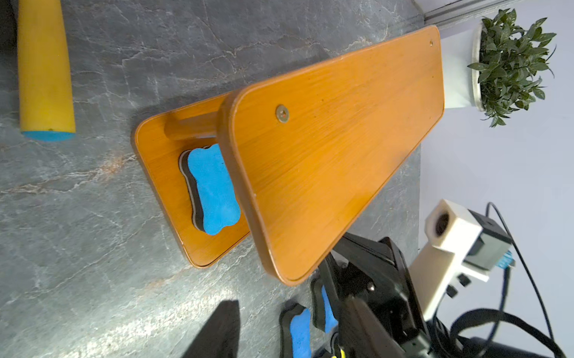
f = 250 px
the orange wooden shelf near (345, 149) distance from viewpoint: 0.159m.
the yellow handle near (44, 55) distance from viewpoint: 0.147m.
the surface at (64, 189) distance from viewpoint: 0.174m.
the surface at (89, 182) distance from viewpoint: 0.183m.
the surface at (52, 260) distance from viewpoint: 0.172m.
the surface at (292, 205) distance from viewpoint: 0.126m.
